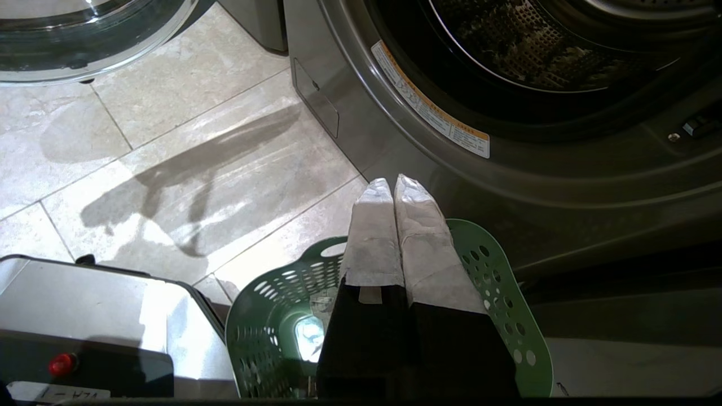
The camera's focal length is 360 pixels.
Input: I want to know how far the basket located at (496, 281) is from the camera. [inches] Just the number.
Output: 20.9
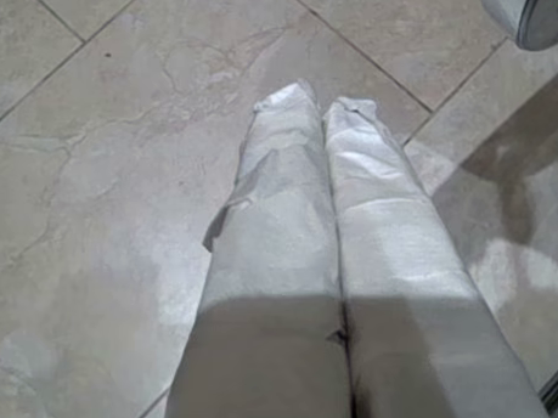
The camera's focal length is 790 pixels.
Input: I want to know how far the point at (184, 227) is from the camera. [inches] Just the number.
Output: 32.4
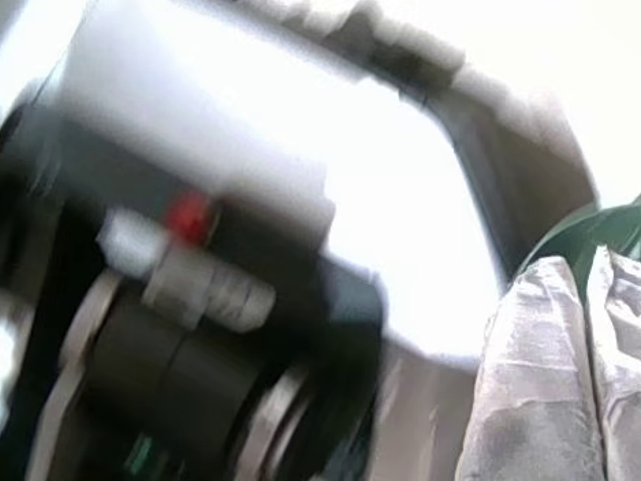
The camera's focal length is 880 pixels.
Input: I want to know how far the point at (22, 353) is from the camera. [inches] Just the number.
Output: 30.2
